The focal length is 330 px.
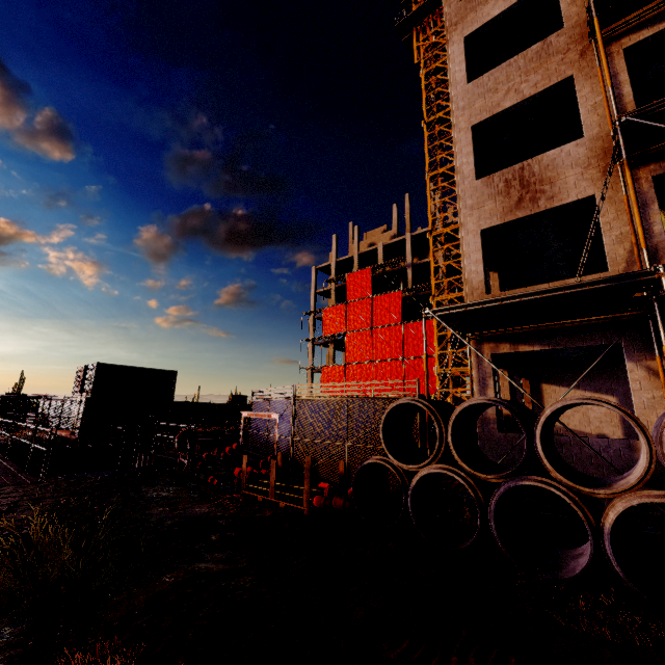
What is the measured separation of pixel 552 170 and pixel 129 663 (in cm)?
1284

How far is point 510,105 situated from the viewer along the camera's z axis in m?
10.8

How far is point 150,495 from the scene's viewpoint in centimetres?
770

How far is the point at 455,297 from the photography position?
75.6 feet

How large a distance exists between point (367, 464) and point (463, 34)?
51.2 feet

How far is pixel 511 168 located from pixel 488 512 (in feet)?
33.0

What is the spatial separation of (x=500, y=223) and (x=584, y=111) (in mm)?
3541

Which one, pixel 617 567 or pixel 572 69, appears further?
pixel 572 69

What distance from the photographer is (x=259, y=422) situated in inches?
483

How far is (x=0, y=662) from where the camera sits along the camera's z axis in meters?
2.76

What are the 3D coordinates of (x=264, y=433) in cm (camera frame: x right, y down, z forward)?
(-233, 348, 1141)

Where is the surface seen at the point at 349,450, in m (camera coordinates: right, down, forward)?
(0.43, 2.94, 8.30)

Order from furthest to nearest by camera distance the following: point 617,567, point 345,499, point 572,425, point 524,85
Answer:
point 572,425 > point 524,85 > point 345,499 > point 617,567

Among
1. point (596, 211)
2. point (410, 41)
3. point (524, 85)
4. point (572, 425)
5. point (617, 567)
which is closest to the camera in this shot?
point (617, 567)

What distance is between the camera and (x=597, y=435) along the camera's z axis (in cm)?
1390

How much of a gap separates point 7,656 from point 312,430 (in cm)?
674

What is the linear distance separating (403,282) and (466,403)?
4129cm

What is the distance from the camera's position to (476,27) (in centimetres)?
1218

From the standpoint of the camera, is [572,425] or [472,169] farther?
[572,425]

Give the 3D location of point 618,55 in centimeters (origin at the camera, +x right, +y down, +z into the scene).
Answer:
(780, -754, 905)

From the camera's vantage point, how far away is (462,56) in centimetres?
1231

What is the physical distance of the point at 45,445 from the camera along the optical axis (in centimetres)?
1844

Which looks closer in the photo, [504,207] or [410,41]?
[504,207]
